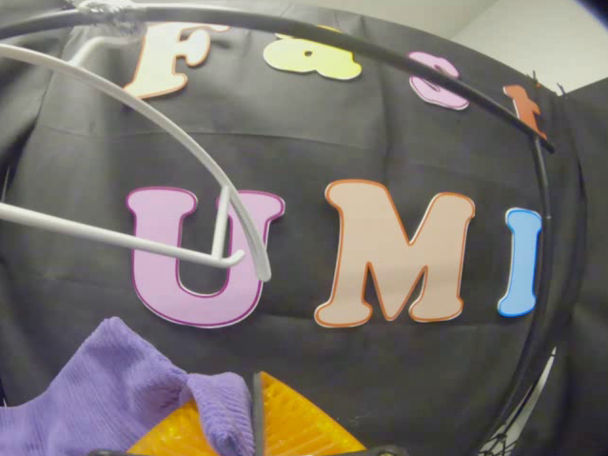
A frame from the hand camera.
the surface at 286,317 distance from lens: 52 centimeters
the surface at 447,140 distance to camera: 64 centimeters
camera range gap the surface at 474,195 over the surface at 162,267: 11 centimeters
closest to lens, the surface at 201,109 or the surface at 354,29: the surface at 201,109
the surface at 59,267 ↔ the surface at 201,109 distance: 46 centimeters
